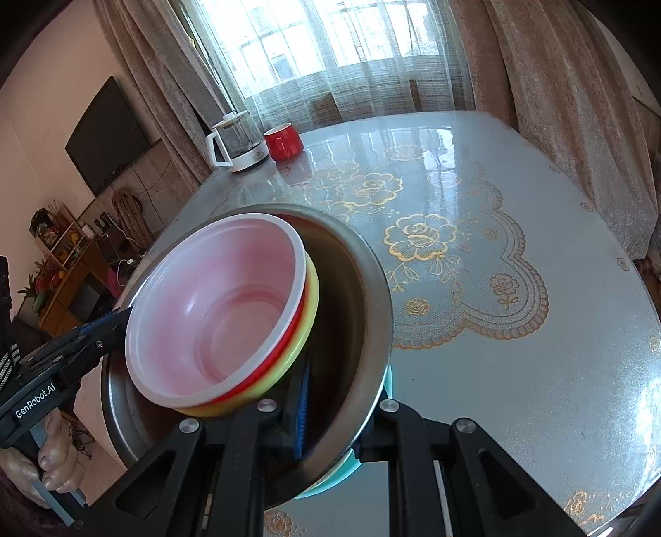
What's the depth to the spot at (x=232, y=349)? Tell me briefly. -> That's 14.5 centimetres.
What's the depth to the spot at (x=265, y=422)? Tell me briefly. -> That's 7.0 centimetres.
What's the depth to the spot at (x=241, y=302)? Tell me briefly. -> That's 15.9 centimetres.
What's the depth to the spot at (x=472, y=171)? Tell me briefly. -> That's 34.3 centimetres.
What's the depth to the spot at (x=231, y=139)? Tell me briefly. -> That's 59.7 centimetres.
What's the depth to the spot at (x=431, y=241)? Tell me briefly. -> That's 27.5 centimetres.
Is the spot at (x=416, y=374) more than 50 centimetres from where the picture was taken? -> no
How far off is the spot at (x=472, y=171) from the spot at (x=231, y=139)? Tell me briefly. -> I get 61.5 centimetres.
